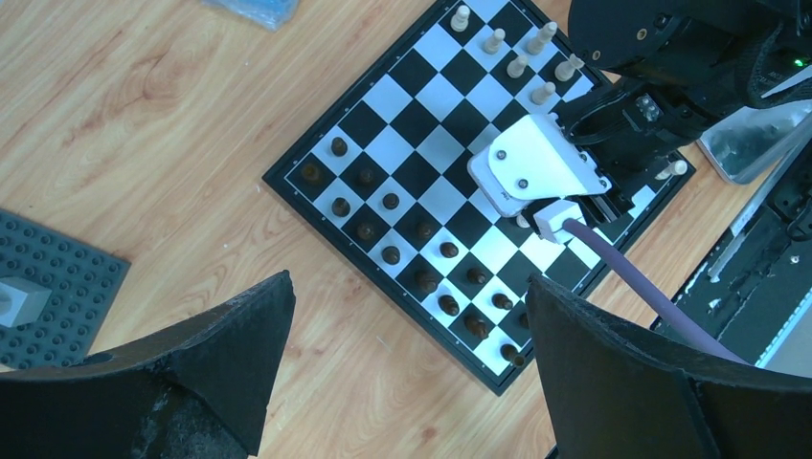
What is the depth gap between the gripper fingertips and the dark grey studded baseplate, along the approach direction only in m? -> Looks like 0.140 metres.
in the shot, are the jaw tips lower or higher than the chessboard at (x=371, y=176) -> The jaw tips are lower in the shot.
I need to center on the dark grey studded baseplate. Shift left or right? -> Going by the photo, left.
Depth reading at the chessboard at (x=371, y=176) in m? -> Close to 0.379 metres.
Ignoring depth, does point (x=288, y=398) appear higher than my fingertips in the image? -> No.
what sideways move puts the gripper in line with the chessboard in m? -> Best guess: 0.038 metres to the left.
